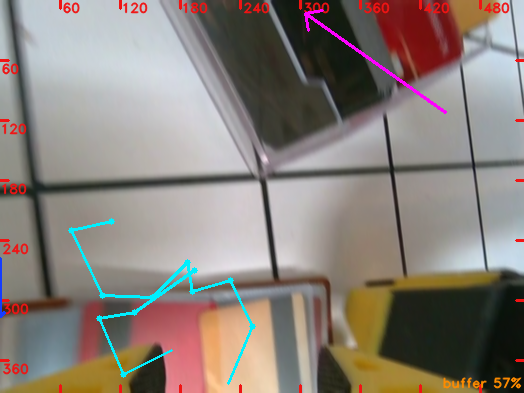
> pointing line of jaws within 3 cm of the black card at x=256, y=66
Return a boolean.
False
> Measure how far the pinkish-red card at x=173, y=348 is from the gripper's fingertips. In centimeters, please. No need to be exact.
6
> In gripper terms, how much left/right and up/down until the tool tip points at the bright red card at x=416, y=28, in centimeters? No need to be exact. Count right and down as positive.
+7, -8
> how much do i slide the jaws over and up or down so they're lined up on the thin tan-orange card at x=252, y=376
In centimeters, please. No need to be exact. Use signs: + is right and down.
+1, +5
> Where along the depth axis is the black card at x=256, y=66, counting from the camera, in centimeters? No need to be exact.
15
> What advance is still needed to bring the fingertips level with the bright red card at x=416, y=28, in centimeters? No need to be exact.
11
